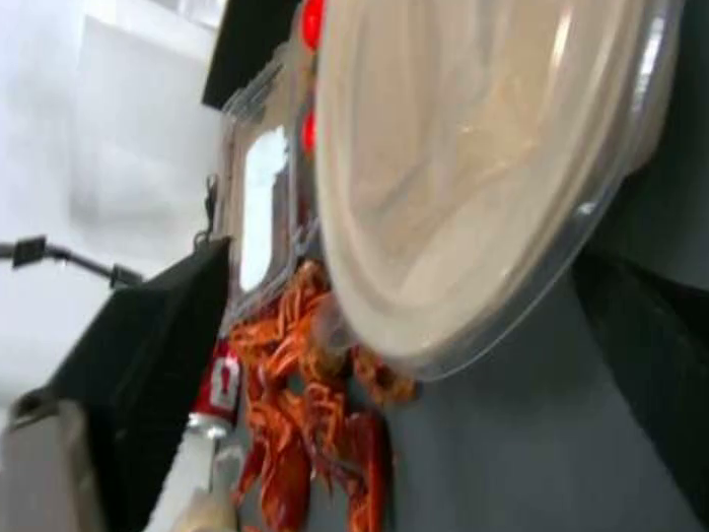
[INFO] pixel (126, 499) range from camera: 7.9 centimeters.
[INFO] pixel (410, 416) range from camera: 22.1 centimeters.
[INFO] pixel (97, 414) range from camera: 7.7 centimeters.
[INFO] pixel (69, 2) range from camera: 64.6 centimeters.
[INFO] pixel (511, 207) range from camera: 9.4 centimeters.
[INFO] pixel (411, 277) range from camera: 12.5 centimeters.
